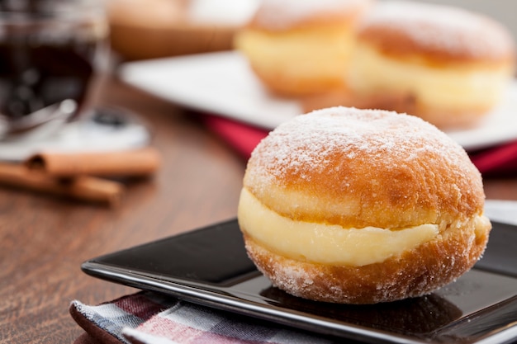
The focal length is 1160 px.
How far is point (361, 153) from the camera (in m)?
0.385
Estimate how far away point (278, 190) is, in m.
0.393
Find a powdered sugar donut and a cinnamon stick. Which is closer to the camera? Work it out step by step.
Powdered sugar donut: at (362, 206), depth: about 37.7 cm
Cinnamon stick: at (96, 163), depth: about 59.9 cm
Depths: 37.7 < 59.9
Answer: powdered sugar donut
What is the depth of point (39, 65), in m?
0.641
